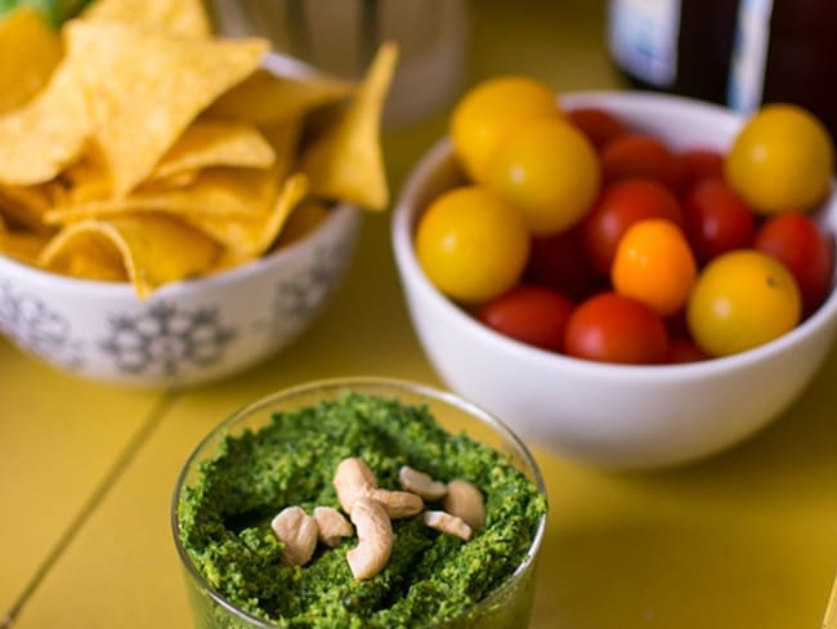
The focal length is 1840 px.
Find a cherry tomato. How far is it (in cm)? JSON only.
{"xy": [742, 302], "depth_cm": 42.0}
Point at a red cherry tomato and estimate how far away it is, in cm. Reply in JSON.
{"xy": [616, 331], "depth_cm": 41.9}
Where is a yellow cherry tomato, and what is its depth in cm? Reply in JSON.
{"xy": [546, 173], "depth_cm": 44.0}
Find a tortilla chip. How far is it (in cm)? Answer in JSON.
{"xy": [186, 199], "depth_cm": 44.5}
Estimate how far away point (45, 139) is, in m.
0.447
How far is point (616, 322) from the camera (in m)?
0.420
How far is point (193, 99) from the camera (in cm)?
44.2
